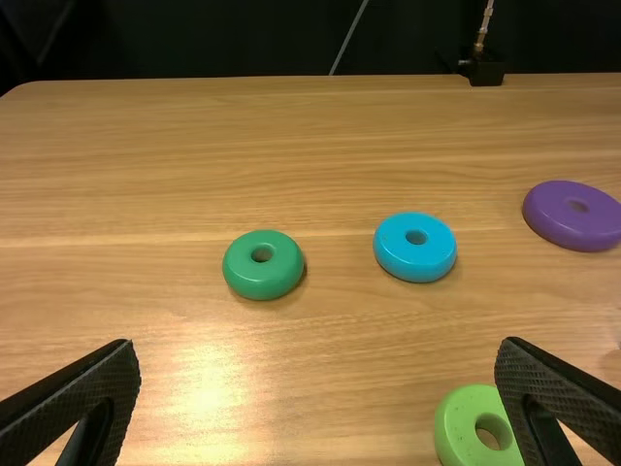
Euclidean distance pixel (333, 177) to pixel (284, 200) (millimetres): 59
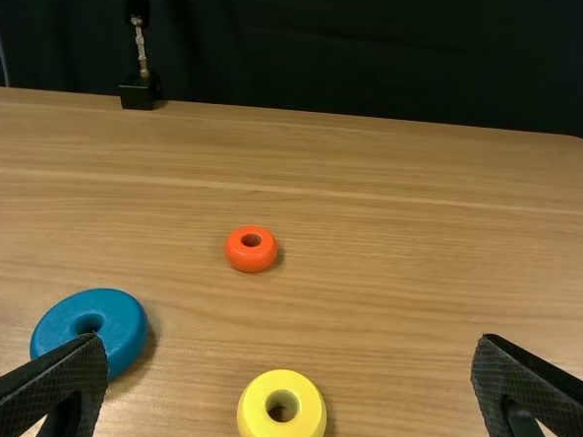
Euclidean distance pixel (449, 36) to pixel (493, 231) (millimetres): 393
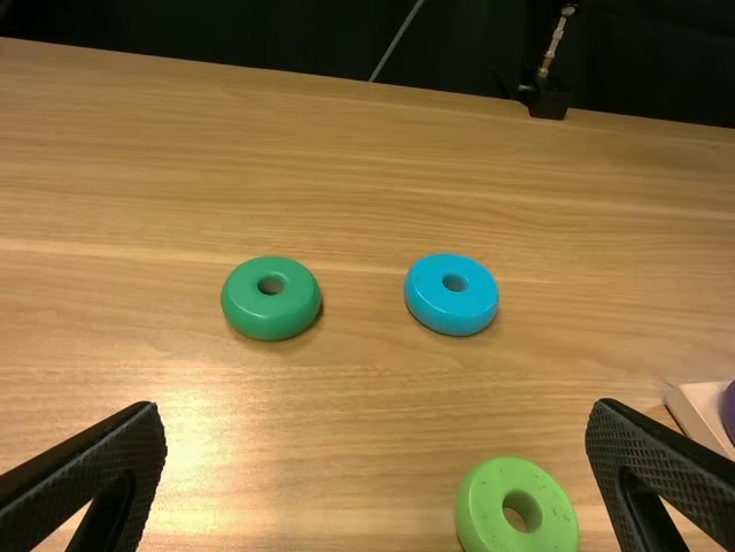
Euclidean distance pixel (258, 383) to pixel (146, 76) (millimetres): 420
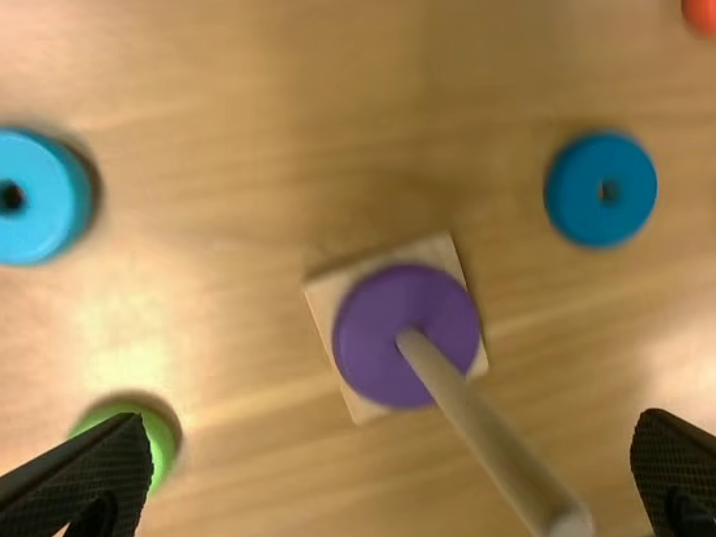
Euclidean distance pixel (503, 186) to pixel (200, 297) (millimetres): 180
